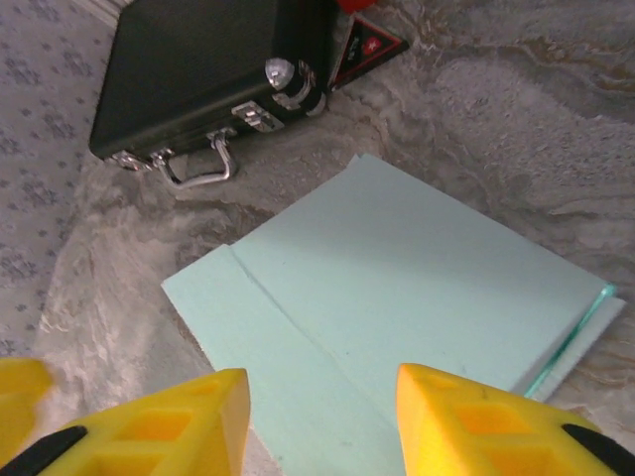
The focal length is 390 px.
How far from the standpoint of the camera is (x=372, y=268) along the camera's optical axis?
0.185 m

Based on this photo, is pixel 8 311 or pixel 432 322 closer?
pixel 432 322

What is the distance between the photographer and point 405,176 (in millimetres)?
230

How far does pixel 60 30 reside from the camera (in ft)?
2.062

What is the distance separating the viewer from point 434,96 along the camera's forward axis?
269mm

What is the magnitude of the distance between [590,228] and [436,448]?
0.183m

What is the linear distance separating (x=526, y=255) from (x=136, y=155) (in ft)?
1.296

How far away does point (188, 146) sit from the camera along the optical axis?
39.1 centimetres

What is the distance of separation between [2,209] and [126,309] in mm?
299

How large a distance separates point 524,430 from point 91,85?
79.4cm

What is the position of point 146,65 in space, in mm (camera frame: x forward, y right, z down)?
(399, -179, -179)

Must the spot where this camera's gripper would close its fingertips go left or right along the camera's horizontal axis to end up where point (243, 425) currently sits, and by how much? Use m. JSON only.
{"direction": "left", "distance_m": 0.018}

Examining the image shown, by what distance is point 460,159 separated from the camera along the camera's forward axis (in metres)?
0.247

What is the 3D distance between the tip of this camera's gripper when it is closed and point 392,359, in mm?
65

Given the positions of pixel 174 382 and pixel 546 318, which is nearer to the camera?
pixel 546 318

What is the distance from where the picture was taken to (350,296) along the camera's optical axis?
0.575 ft

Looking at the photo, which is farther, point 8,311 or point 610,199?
point 8,311

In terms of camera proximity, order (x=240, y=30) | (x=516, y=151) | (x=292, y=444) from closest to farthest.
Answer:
(x=292, y=444) → (x=516, y=151) → (x=240, y=30)

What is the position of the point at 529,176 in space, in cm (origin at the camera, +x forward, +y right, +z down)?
(22.0, 12.0, -3.6)

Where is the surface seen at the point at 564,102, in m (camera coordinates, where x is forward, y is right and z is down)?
(0.219, 0.140, -0.078)

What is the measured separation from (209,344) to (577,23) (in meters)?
0.269

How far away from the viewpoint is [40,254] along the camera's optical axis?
58.9 centimetres

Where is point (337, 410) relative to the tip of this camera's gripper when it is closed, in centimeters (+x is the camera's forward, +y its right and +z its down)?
(4.7, 0.6, 2.7)

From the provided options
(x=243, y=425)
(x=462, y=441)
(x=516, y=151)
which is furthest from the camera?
(x=516, y=151)

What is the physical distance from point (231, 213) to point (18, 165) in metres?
0.432

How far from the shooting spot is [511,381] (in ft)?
0.456

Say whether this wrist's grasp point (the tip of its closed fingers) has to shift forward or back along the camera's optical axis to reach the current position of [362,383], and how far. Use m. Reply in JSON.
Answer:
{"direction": "forward", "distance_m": 0.053}
